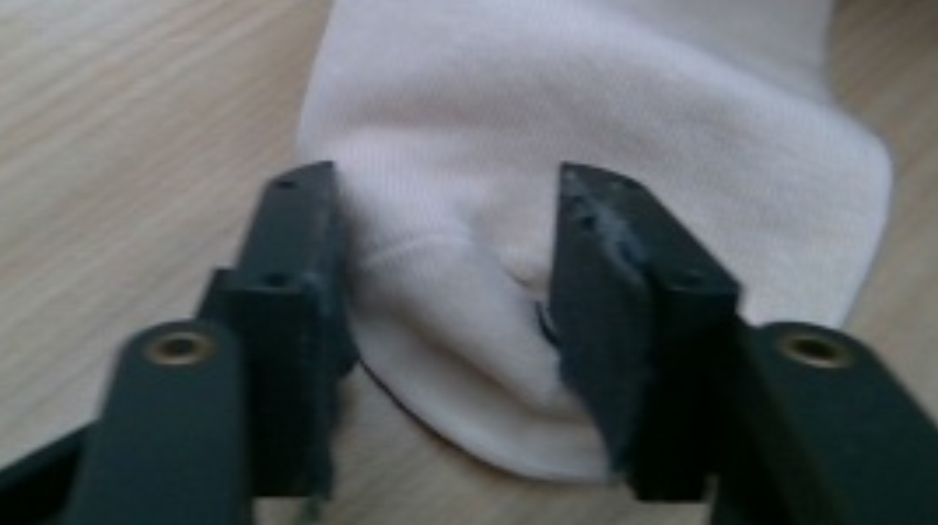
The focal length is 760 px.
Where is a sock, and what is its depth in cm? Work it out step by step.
Position in the image: (579, 19)
Endpoints: (302, 138), (873, 138)
Span in the image = 873 − 302 = 571 px
Physical span ≈ 8.3 cm
Distance from the camera = focal length × physical span / span in the image = 760 × 8.3 / 571 = 11.0 cm
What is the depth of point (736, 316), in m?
0.070
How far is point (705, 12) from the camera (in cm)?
13.6
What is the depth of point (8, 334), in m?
0.106
